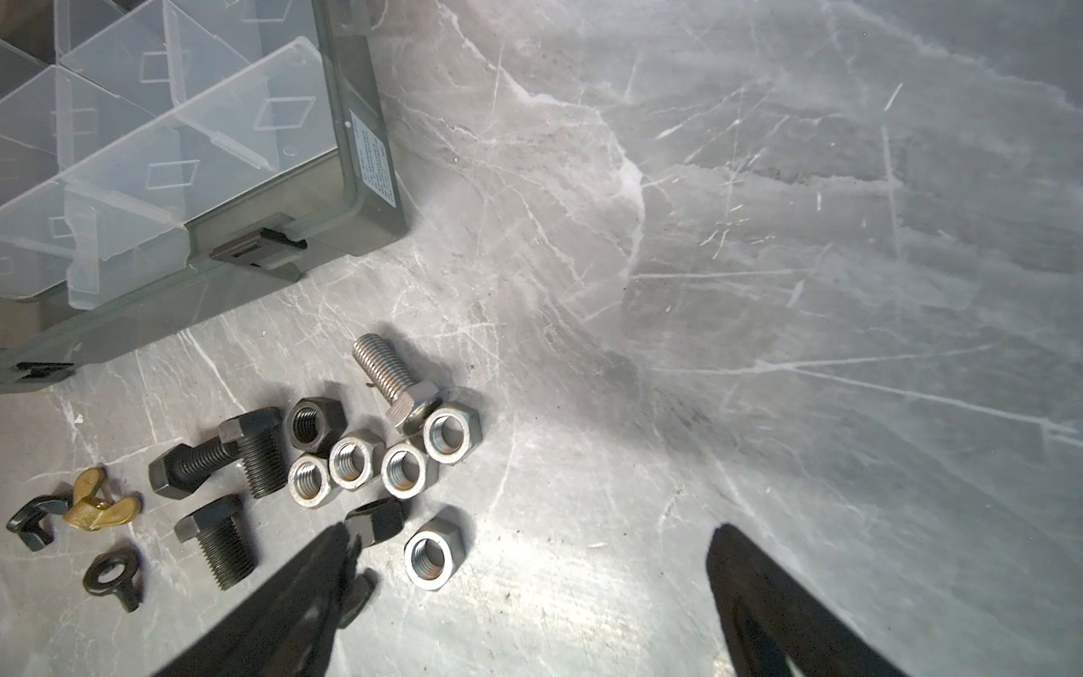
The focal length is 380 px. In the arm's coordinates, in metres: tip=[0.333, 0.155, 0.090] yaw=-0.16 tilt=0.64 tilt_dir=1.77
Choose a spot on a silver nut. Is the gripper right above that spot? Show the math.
Silver nut: pixel (449, 452)
Spot straight below the gripper: (570, 472)
Offset right in the image ≈ -0.053 m
Offset up in the image ≈ 0.008 m
Image right, in the arm's axes = (cos(yaw), sin(yaw)) = (cos(-0.16), sin(-0.16)) = (0.987, -0.159)
Image up, in the arm's axes = (-sin(yaw), cos(yaw)) = (0.159, 0.987)
Move = offset right × image right + offset up × image up = -0.053 × (0.987, -0.159) + 0.008 × (0.159, 0.987) = (-0.051, 0.016) m
New position = tip + move = (0.333, 0.155) + (-0.051, 0.016) = (0.282, 0.171) m
Length of the move = √((-0.051)² + 0.016²) = 0.053 m
Lined up (within 0.02 m)? 0.053 ≥ 0.02, so no
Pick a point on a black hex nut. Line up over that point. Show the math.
Black hex nut: pixel (317, 417)
Spot straight below the gripper: (570, 472)
Offset right in the image ≈ -0.132 m
Offset up in the image ≈ 0.020 m
Image right, in the arm's axes = (cos(yaw), sin(yaw)) = (cos(-0.16), sin(-0.16)) = (0.987, -0.159)
Image up, in the arm's axes = (-sin(yaw), cos(yaw)) = (0.159, 0.987)
Move = offset right × image right + offset up × image up = -0.132 × (0.987, -0.159) + 0.020 × (0.159, 0.987) = (-0.127, 0.041) m
New position = tip + move = (0.333, 0.155) + (-0.127, 0.041) = (0.206, 0.196) m
Length of the move = √((-0.127)² + 0.041²) = 0.133 m
Lined up before the move (within 0.02 m)? 0.133 ≥ 0.02, so no
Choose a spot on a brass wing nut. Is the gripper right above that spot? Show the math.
Brass wing nut: pixel (92, 513)
Spot straight below the gripper: (570, 472)
Offset right in the image ≈ -0.276 m
Offset up in the image ≈ -0.032 m
Image right, in the arm's axes = (cos(yaw), sin(yaw)) = (cos(-0.16), sin(-0.16)) = (0.987, -0.159)
Image up, in the arm's axes = (-sin(yaw), cos(yaw)) = (0.159, 0.987)
Move = offset right × image right + offset up × image up = -0.276 × (0.987, -0.159) + (-0.032) × (0.159, 0.987) = (-0.278, 0.012) m
New position = tip + move = (0.333, 0.155) + (-0.278, 0.012) = (0.055, 0.167) m
Length of the move = √((-0.278)² + 0.012²) = 0.278 m
Lined up (within 0.02 m)? 0.278 ≥ 0.02, so no
